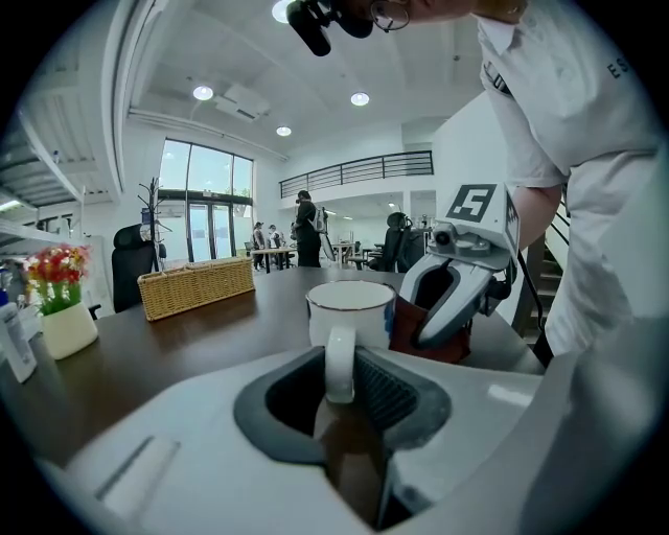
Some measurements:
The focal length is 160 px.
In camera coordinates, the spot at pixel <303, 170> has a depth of 526.7 cm.
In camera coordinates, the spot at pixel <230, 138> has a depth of 371.4 cm.
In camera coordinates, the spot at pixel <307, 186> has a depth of 534.2 cm.
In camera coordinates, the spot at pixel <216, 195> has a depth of 418.6 cm.
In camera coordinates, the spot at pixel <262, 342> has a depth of 20.8 cm.
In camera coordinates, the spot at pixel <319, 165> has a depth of 494.1 cm.
